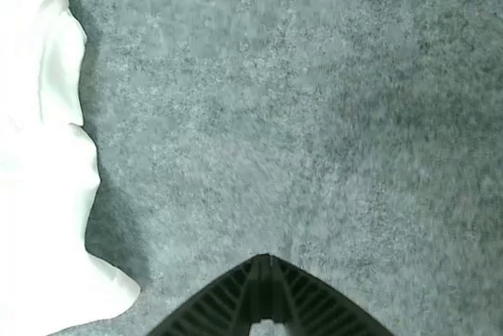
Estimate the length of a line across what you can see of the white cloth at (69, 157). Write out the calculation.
Real size: about 16.5 cm
Edges: (69, 12), (69, 326)
Size in the image = 326 - 12 = 314 px
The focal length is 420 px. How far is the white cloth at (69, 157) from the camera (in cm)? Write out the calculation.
Distance from the camera = focal length * real size / size in the image = 420 * 16.5 / 314 = 22.1 cm
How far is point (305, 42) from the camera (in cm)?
21.6
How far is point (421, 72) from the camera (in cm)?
21.5
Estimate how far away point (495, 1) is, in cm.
20.9
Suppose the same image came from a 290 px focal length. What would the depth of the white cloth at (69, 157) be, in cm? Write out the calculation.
Distance from the camera = focal length * real size / size in the image = 290 * 16.5 / 314 = 15.2 cm
